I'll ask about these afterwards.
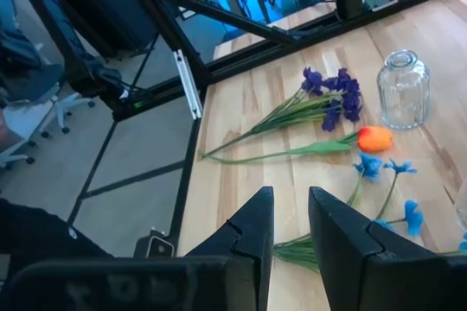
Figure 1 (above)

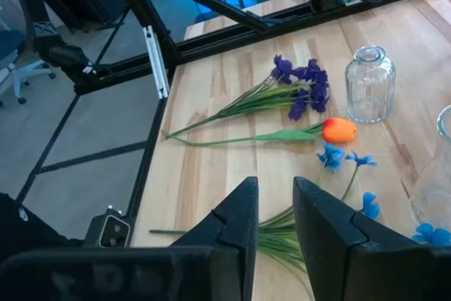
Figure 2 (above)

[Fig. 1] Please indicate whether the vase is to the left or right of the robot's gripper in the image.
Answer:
right
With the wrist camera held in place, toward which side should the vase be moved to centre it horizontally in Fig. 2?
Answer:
left
